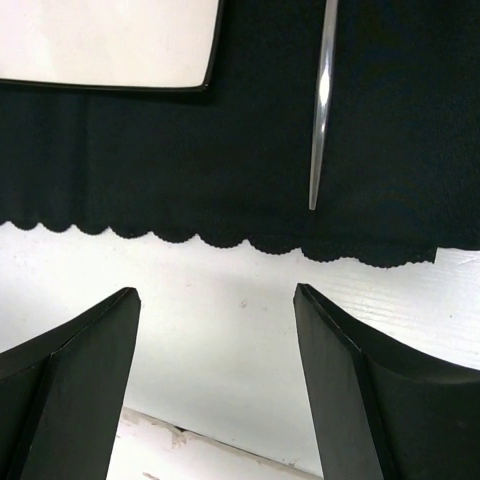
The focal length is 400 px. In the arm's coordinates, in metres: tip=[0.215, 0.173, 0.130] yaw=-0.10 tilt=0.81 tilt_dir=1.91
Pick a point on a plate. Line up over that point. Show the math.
Plate: pixel (88, 40)
Where the gripper would land: (290, 250)
Offset right in the picture ≈ -0.132 m
Offset up in the picture ≈ 0.134 m
Picture right, in the arm's axes = (cos(yaw), sin(yaw)) = (cos(-0.10), sin(-0.10)) = (0.995, -0.100)
Picture up, in the arm's axes = (-sin(yaw), cos(yaw)) = (0.100, 0.995)
Move = offset right × picture right + offset up × picture up = -0.132 × (0.995, -0.100) + 0.134 × (0.100, 0.995) = (-0.118, 0.147) m
Target = tip + move = (0.215, 0.173) + (-0.118, 0.147) = (0.097, 0.320) m
Length of the move = √((-0.118)² + 0.147²) = 0.189 m
Lined up to begin with (within 0.02 m)? 0.189 ≥ 0.02, so no
